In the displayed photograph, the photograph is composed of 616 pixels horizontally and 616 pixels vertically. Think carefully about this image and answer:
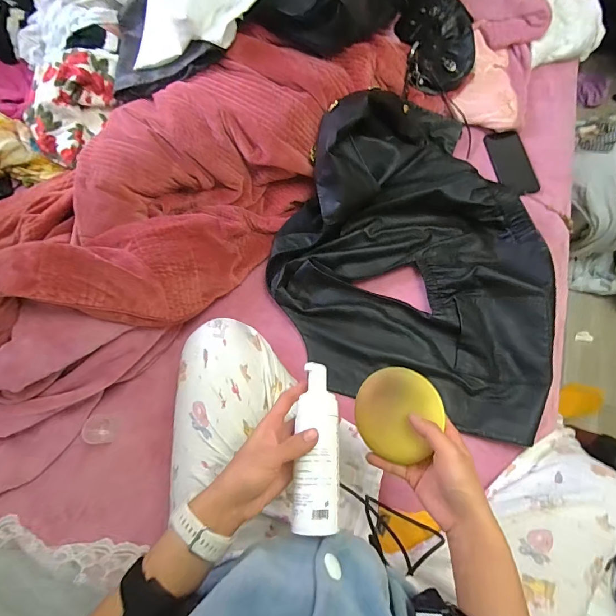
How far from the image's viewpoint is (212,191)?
0.718 meters

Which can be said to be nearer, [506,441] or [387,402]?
[387,402]

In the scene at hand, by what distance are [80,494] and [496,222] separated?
85.4cm

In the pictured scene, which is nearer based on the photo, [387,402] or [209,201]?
[387,402]

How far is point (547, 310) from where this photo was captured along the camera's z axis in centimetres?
59.4

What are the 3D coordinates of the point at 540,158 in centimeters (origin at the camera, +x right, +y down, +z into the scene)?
(50.8, -32.7, 74.3)

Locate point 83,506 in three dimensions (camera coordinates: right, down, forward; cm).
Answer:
(-34.0, 30.2, 59.8)

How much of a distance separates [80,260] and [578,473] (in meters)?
0.760

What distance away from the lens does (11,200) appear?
0.738 m

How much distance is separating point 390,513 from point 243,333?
344mm

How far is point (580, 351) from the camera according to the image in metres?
1.044

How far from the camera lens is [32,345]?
523mm

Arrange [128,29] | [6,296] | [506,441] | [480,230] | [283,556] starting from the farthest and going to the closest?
[128,29], [480,230], [506,441], [6,296], [283,556]

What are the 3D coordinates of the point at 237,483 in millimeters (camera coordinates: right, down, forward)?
(-65, 167, 364)

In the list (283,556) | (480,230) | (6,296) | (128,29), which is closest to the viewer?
(283,556)

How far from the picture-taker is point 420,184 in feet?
2.342

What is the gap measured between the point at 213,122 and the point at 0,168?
0.471 metres

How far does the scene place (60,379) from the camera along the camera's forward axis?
0.578 metres

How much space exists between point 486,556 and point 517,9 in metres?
1.074

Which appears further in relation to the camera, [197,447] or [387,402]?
[197,447]

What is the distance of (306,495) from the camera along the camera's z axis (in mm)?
359

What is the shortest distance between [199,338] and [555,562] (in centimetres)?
55.0

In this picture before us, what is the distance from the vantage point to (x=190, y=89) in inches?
27.04
